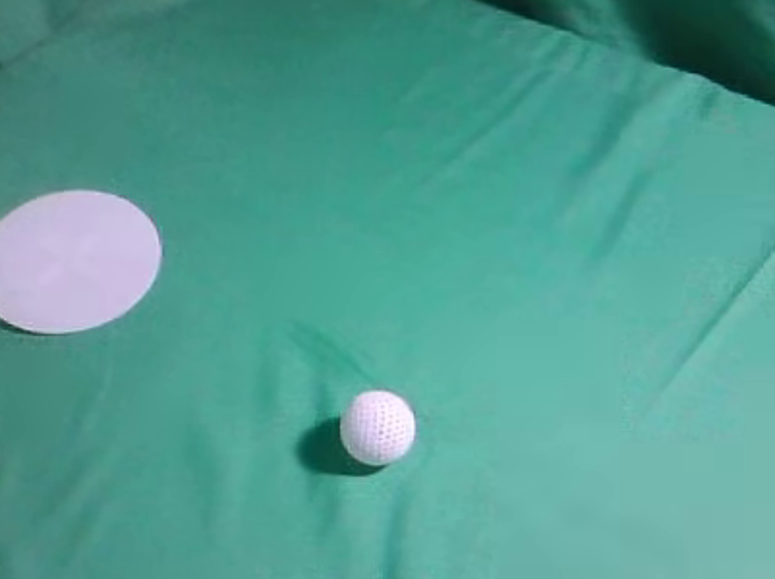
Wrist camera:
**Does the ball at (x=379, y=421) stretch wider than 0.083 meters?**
No.

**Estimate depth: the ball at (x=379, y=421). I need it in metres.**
About 0.488 meters.

